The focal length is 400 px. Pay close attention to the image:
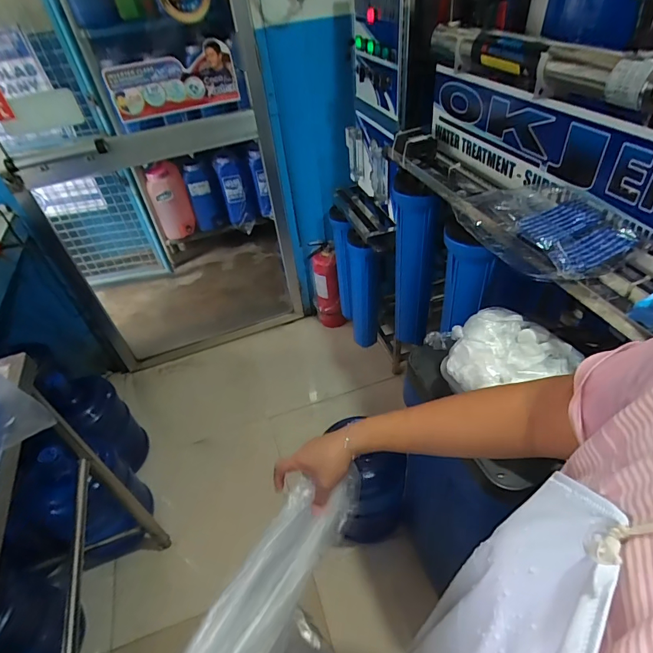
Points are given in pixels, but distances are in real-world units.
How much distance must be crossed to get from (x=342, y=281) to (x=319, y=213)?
0.299 meters

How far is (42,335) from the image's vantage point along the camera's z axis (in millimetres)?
1581

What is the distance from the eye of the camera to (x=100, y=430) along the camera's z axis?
1.325 metres

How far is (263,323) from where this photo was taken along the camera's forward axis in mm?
2004

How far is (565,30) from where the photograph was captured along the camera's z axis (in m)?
0.732

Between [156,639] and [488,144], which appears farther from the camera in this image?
[156,639]

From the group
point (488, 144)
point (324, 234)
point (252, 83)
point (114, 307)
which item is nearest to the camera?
point (488, 144)

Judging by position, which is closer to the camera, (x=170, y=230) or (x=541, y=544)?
(x=541, y=544)

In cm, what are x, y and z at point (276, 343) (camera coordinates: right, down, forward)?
(-25.2, 8.8, 203.6)

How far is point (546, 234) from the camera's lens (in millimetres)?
590

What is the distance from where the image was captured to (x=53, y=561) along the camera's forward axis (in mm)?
1203

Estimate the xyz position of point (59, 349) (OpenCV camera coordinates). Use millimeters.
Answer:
(-1090, 93, 1646)

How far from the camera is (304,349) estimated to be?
2061mm

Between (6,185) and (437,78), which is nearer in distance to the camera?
(437,78)

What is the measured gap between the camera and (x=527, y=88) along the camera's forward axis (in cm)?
66.3

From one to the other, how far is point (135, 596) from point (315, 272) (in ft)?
4.295

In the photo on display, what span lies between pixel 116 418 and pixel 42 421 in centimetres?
76.0

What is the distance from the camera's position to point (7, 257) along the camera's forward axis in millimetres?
1178

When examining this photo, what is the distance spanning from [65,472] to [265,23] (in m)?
1.476

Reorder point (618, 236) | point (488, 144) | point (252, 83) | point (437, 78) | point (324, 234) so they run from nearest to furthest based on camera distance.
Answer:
point (618, 236)
point (488, 144)
point (437, 78)
point (252, 83)
point (324, 234)

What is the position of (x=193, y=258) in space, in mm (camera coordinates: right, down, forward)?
(-853, -437, 2587)

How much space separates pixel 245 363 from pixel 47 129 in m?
1.371

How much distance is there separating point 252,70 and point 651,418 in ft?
5.165
